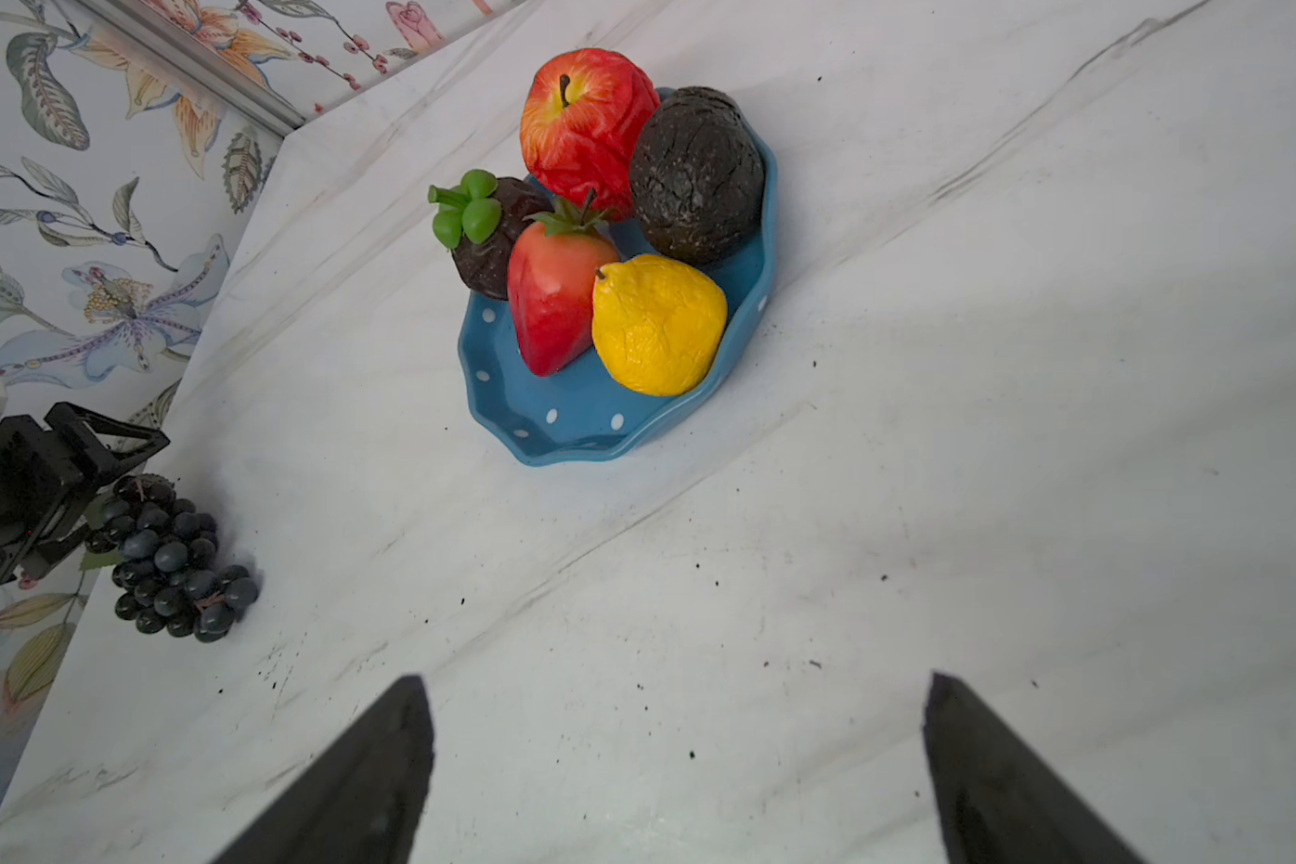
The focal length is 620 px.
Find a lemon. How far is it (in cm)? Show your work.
Position in the image: (655, 302)
Opposite edges: (593, 310), (719, 342)
Apparent size = √((719 - 593)² + (342 - 310)²) = 130 px
Actual size ≈ 5.2 cm
Depth = focal length · actual size / apparent size = 620 · 5.2 / 130 = 24.8 cm
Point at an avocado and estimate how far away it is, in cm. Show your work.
Position in the image: (699, 166)
Opposite edges: (631, 186), (763, 164)
Apparent size = √((763 - 631)² + (186 - 164)²) = 134 px
Actual size ≈ 5.7 cm
Depth = focal length · actual size / apparent size = 620 · 5.7 / 134 = 26.4 cm
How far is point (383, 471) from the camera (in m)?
0.40
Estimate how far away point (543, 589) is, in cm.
29.3
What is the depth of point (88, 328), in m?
0.63
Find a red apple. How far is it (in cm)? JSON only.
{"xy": [594, 100], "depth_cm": 28.7}
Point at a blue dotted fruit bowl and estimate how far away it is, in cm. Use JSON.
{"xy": [569, 418], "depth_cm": 31.1}
